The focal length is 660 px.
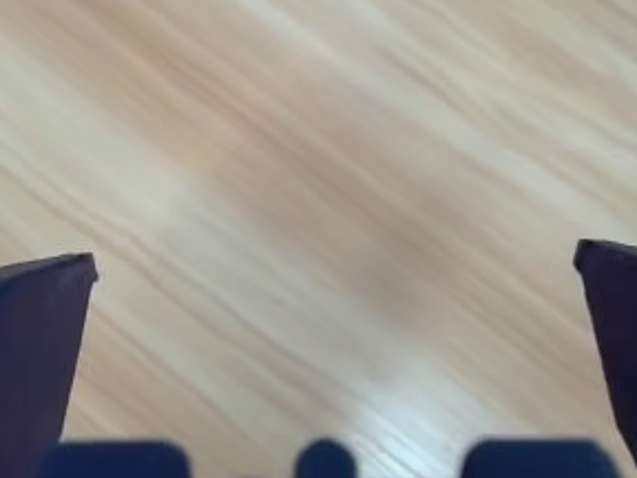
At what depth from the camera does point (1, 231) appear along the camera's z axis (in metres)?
0.31

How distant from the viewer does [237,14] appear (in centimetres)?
32.4

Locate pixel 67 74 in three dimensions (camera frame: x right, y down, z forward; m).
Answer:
(-0.119, -0.078, 0.319)

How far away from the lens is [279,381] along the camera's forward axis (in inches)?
11.59

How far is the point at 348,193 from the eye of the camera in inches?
12.17

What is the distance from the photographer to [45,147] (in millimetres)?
313

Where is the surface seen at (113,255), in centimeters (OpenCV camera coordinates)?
(-9.5, 0.8, 30.5)

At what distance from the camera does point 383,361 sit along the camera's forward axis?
296 mm

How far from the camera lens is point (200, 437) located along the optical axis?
291mm

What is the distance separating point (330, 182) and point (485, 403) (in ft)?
0.41

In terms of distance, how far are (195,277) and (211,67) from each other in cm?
10.1

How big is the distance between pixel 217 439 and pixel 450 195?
155mm

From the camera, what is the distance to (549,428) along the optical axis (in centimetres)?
29.0

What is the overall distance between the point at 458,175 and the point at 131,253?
157 millimetres

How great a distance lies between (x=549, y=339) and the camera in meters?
0.30

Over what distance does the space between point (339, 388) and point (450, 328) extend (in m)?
0.06

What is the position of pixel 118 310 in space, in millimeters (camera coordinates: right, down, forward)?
(-92, 33, 300)

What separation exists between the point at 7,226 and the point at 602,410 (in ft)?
0.94
